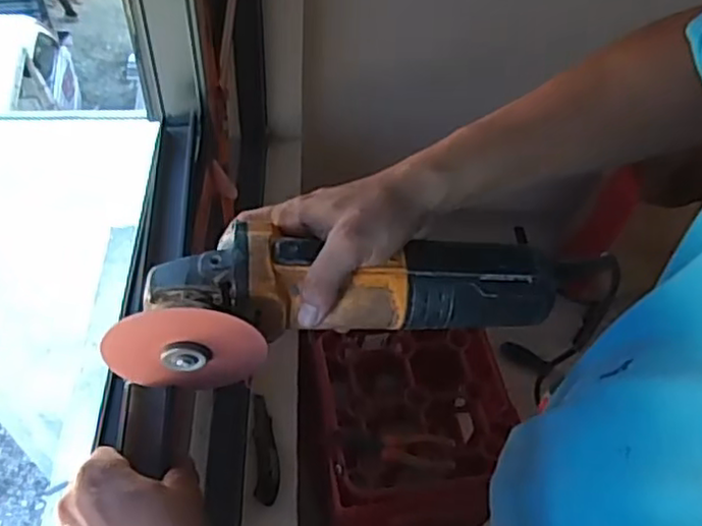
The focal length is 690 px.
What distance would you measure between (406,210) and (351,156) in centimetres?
119.8

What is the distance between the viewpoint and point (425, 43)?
142.9 cm

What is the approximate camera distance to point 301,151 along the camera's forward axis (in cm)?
151.1

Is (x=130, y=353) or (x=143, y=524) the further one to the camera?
(x=130, y=353)

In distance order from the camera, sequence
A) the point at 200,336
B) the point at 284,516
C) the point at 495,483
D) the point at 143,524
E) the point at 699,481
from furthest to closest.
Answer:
the point at 284,516 > the point at 495,483 > the point at 200,336 > the point at 143,524 > the point at 699,481

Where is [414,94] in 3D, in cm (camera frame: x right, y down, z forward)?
(13.6, -36.9, 152.2)

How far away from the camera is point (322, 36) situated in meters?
1.349

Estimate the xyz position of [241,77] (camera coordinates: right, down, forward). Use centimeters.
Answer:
(-21.5, -36.7, 134.3)

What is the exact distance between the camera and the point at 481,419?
1125mm

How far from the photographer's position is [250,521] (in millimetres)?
1031

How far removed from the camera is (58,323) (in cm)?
233.3

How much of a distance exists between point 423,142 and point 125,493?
1354mm

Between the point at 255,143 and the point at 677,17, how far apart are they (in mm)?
1110

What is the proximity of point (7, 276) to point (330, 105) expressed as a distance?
133.3 cm

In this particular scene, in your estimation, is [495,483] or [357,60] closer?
[495,483]

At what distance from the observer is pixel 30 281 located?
2.197 metres

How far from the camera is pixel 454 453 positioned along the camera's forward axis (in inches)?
41.44

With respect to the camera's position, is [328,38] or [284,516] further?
[328,38]

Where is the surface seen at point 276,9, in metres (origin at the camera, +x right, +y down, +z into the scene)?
(-0.137, -0.468, 1.256)

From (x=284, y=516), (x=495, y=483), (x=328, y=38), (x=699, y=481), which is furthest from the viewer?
(x=328, y=38)

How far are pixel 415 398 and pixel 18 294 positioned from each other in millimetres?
1623

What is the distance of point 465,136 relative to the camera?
1.438 feet

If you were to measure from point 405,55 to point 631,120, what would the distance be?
104.9 centimetres
